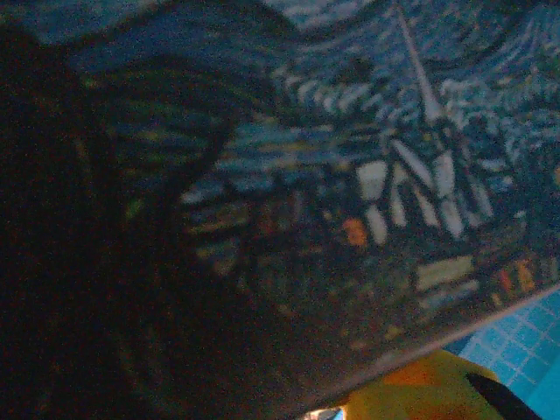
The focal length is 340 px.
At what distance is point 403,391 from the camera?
0.190ft

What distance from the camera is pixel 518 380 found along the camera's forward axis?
549mm

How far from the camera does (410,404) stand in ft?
0.179

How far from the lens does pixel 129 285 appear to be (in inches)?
1.44
